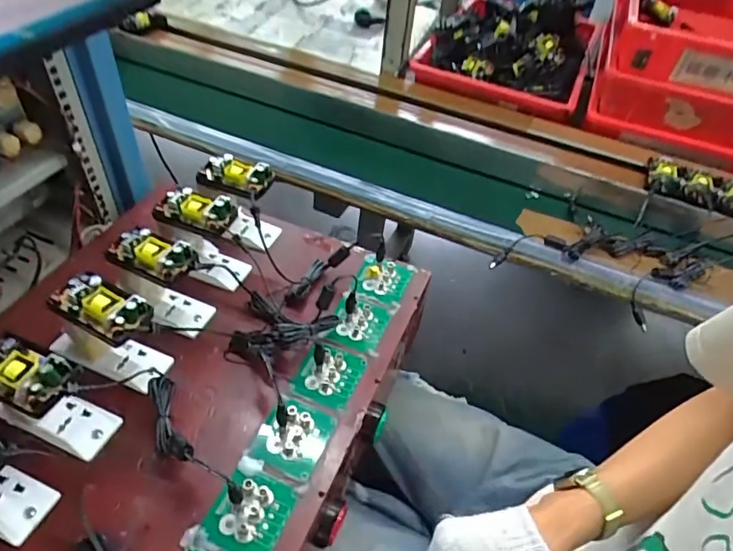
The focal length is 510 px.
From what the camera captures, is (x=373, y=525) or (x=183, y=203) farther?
(x=373, y=525)

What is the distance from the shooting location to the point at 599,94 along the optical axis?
2.501 feet

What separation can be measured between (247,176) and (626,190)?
52.4 centimetres

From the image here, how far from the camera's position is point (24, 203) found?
2.344ft

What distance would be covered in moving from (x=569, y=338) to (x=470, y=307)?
33.0 cm

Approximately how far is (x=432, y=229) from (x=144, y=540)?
0.488m

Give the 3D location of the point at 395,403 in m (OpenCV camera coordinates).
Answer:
(0.041, 0.179, 0.713)

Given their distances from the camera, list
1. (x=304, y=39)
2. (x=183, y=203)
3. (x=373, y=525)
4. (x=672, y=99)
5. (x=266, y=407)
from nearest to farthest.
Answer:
(x=266, y=407)
(x=183, y=203)
(x=373, y=525)
(x=672, y=99)
(x=304, y=39)

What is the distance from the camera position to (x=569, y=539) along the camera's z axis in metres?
0.391

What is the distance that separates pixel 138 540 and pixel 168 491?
3.9cm

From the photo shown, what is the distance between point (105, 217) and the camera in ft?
2.367

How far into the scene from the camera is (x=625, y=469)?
16.65 inches

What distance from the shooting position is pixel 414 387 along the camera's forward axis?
74.9cm

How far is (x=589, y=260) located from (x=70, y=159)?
2.206ft

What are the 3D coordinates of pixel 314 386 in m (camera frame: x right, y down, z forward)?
(-0.053, 0.112, 0.511)

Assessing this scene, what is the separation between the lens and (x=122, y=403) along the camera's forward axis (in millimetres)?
481

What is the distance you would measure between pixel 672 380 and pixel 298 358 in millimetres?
743

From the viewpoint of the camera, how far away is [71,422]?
45.8cm

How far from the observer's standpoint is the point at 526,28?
825 mm

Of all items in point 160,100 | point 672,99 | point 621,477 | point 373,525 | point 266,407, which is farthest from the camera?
point 160,100

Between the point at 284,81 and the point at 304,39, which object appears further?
the point at 304,39

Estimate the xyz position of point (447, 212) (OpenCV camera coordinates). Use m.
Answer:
(0.111, -0.087, 0.700)

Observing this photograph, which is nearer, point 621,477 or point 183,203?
point 621,477
